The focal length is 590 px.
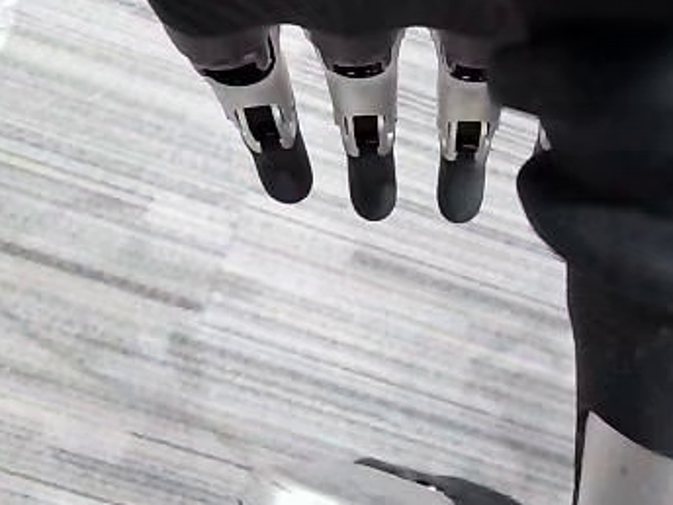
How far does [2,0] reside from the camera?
697 mm

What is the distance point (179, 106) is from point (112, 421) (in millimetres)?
310

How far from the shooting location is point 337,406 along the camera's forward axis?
538 millimetres

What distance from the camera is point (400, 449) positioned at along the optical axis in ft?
1.71

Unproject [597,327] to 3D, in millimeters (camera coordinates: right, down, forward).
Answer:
(32, 9, 68)

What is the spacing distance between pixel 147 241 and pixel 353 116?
47.1 cm

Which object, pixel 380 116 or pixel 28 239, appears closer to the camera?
pixel 380 116

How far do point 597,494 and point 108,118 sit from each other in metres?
0.65

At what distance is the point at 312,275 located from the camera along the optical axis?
1.906ft

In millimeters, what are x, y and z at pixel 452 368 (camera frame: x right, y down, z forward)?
(108, 108, 539)

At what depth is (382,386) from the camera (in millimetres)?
540

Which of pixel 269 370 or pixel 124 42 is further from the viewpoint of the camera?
pixel 124 42

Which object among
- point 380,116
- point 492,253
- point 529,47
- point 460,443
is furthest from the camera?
point 492,253

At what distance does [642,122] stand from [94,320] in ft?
1.94

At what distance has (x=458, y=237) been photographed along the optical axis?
580mm

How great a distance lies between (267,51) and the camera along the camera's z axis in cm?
13.8

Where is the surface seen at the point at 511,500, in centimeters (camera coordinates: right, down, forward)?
(15.8, 22.4, 49.6)

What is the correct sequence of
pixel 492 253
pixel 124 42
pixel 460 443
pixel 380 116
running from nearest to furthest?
pixel 380 116 → pixel 460 443 → pixel 492 253 → pixel 124 42

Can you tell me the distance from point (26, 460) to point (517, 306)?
46.6cm

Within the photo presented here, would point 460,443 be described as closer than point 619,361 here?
No

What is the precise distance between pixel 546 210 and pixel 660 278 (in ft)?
0.05

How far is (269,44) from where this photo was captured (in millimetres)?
136

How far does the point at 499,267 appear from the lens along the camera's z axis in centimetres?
56.7
